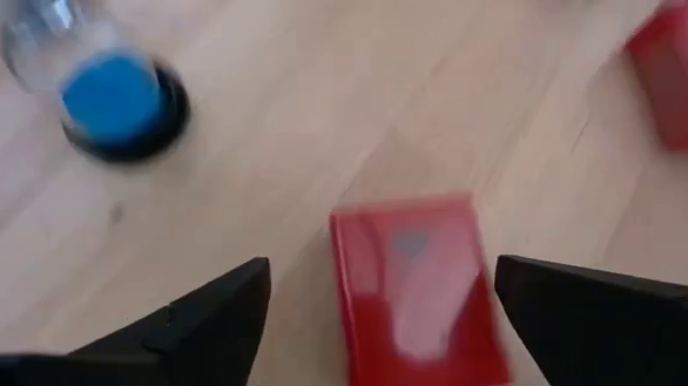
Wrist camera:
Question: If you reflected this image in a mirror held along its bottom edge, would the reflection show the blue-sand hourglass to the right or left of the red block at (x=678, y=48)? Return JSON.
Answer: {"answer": "left"}

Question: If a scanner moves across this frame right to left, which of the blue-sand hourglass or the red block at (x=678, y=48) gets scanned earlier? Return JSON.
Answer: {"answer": "the red block"}

